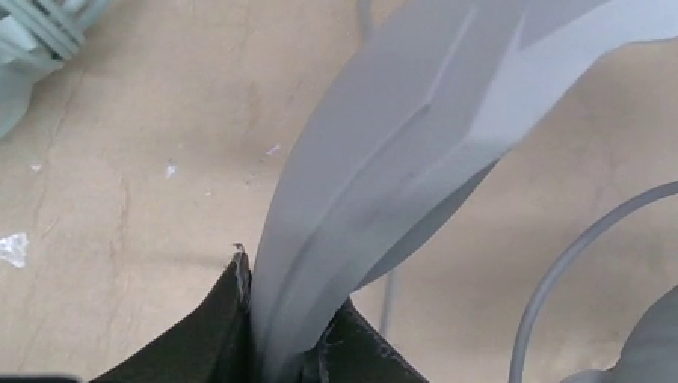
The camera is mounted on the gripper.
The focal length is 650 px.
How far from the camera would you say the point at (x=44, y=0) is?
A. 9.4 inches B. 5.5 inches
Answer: A
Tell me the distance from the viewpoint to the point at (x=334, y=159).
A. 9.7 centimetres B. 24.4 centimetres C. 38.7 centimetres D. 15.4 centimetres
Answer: A
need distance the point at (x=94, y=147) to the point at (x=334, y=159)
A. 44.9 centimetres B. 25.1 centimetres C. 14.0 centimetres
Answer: B
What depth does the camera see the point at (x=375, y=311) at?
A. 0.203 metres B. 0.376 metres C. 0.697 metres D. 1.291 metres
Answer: B
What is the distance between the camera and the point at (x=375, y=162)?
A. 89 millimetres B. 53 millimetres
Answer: A
